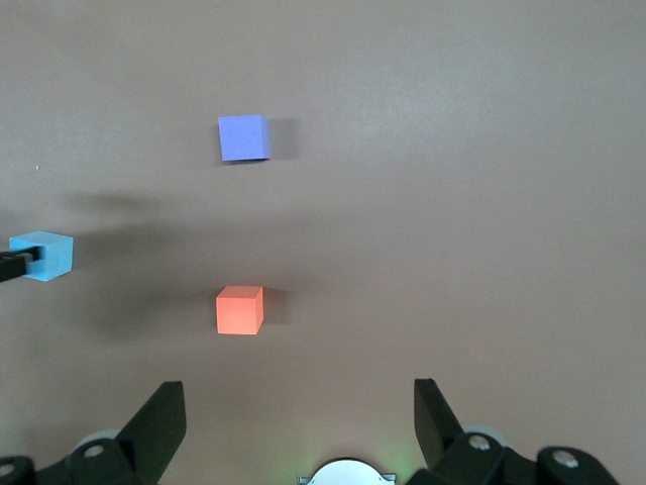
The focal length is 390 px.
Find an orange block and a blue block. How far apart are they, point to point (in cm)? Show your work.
Orange block: pixel (238, 303), depth ≈ 59.9 cm
Blue block: pixel (55, 263), depth ≈ 62.0 cm
Gap in the image plane ≈ 30.6 cm
Depth gap = 62.0 - 59.9 = 2.1 cm
Distance = sqrt(gap in the image plane^2 + depth gap^2) = sqrt(30.6^2 + 2.1^2) = 30.7 cm
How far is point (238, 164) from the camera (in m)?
0.61
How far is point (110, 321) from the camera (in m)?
0.69
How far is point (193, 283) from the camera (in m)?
0.66
